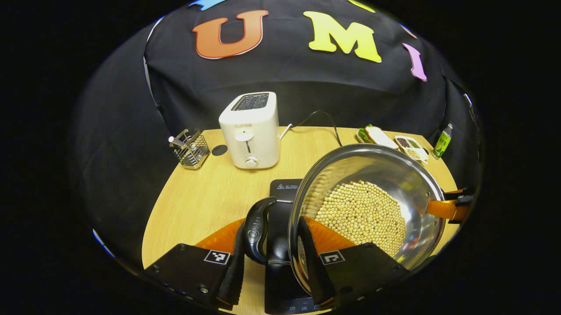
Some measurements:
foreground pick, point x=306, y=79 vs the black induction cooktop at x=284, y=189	The black induction cooktop at x=284, y=189.
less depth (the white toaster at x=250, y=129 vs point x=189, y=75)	The white toaster at x=250, y=129.
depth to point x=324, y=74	0.426 metres.
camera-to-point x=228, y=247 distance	0.077 metres.
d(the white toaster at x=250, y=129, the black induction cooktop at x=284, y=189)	0.150 metres.
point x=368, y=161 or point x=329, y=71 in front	Point x=368, y=161.
